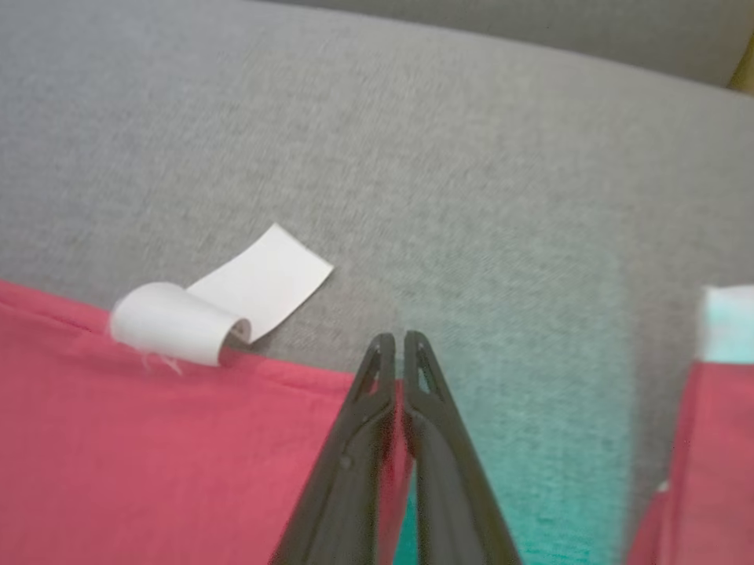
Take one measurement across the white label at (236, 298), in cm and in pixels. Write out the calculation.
Real size ~ 5.5 cm
Opposite edges: (133, 346), (322, 259)
Size in pixels = sqrt((322 - 133)**2 + (346 - 259)**2) = 208 px
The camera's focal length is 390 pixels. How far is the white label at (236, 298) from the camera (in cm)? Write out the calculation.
Depth = focal length * real size / size in pixels = 390 * 5.5 / 208 = 10.3 cm
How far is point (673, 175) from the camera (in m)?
0.14
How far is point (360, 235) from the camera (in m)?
0.12
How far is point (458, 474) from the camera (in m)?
0.06
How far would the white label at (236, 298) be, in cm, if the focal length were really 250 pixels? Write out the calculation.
Depth = focal length * real size / size in pixels = 250 * 5.5 / 208 = 6.6 cm
